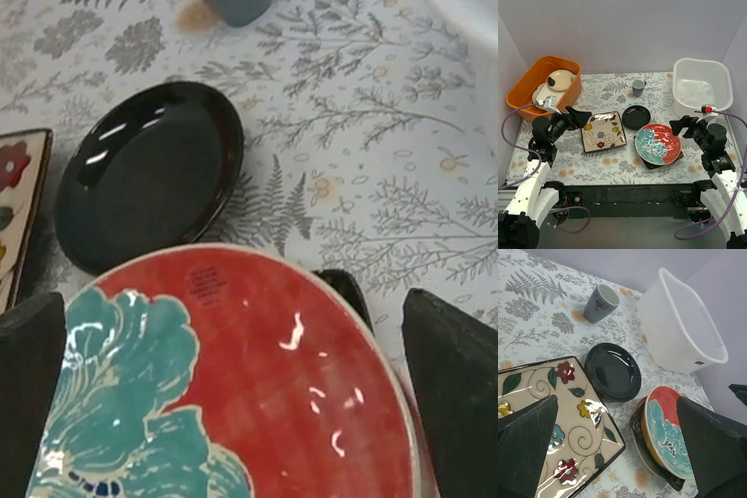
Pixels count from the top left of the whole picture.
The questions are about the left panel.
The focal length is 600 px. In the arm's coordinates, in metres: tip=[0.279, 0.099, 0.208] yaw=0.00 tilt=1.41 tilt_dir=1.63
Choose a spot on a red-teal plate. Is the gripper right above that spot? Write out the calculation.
Red-teal plate: at (239, 434)
Going straight down, the gripper lands at: (349, 418)
Gap right in the picture: about -0.054 m
Gap up in the picture: about -0.001 m
Picture right, in the arm's axes = (cos(yaw), sin(yaw)) = (cos(0.00), sin(0.00)) = (1.000, 0.000)
Picture up, in the arm's axes = (-sin(yaw), cos(yaw)) = (0.000, 1.000)
Move = gap right * picture right + gap up * picture up = -0.054 * (1.000, 0.000) + (-0.001) * (0.000, 1.000) = (-0.054, -0.001) m
New position = tip + move = (0.279, 0.099) + (-0.054, -0.001) = (0.225, 0.098) m
Length of the move = sqrt((-0.054)^2 + (-0.001)^2) = 0.054 m
Lined up (within 0.02 m)? 0.054 >= 0.02, so no
